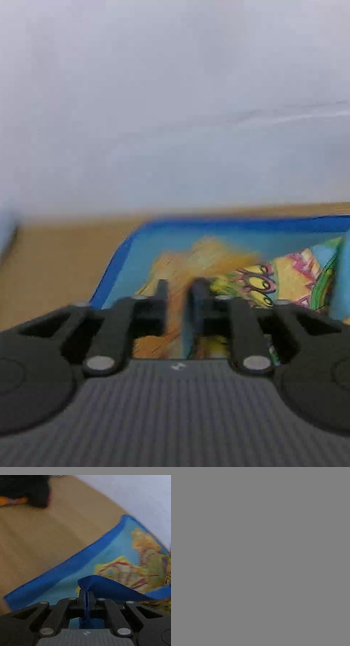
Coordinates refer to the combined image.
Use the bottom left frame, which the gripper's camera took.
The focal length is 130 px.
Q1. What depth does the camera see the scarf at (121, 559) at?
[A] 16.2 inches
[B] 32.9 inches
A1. A

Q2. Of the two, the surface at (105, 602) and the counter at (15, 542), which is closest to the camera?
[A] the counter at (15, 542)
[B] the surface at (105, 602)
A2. B

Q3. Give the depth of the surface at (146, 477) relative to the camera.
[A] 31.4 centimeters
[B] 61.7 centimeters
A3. B

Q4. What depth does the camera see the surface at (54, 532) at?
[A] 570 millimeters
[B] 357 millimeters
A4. B

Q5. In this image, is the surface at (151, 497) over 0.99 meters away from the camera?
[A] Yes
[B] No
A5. B

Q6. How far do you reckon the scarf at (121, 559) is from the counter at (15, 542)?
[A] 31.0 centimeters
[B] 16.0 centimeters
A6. A

